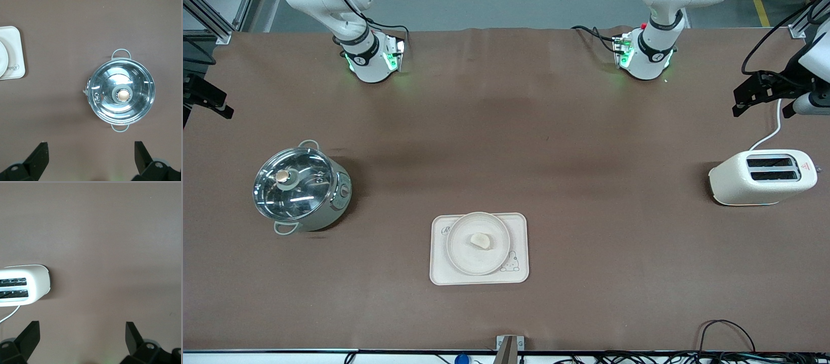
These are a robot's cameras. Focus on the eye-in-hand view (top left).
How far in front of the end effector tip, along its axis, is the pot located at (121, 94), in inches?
About 12.4 in
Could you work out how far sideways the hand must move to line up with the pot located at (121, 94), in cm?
Right: 8.0 cm
